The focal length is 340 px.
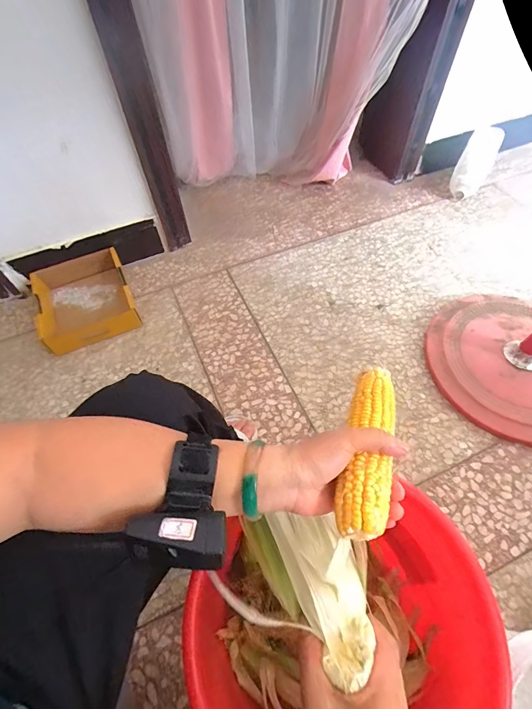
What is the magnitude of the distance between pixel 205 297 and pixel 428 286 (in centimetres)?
62.8

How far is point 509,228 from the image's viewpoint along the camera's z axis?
41.66 inches

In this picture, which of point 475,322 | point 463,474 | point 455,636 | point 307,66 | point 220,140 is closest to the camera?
point 455,636

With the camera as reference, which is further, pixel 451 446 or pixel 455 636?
pixel 451 446

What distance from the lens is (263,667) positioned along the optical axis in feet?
1.372

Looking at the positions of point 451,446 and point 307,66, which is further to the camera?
point 307,66

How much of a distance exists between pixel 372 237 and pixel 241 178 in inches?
19.61

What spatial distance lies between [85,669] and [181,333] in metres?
0.703

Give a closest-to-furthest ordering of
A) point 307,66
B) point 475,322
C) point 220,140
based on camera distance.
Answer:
point 475,322
point 307,66
point 220,140

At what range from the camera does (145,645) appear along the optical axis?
22.80 inches

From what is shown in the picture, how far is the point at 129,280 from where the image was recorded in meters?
1.002

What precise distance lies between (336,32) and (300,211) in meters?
0.438

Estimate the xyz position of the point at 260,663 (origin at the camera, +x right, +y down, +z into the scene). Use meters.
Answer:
(-0.007, 0.382, 0.423)

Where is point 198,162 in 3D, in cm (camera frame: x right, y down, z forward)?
(-21.8, -62.3, 111.1)

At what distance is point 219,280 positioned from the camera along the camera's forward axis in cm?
100.1

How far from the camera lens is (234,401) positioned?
806 millimetres

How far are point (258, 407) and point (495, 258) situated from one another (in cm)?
82.5

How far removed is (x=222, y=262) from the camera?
1036 millimetres

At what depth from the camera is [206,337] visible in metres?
0.903

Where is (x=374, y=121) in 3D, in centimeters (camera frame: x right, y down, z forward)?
(36.2, -77.9, 114.6)

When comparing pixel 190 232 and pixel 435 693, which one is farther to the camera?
pixel 190 232

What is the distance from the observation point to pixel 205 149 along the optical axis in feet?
3.560

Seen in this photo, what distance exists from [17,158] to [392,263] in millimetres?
946
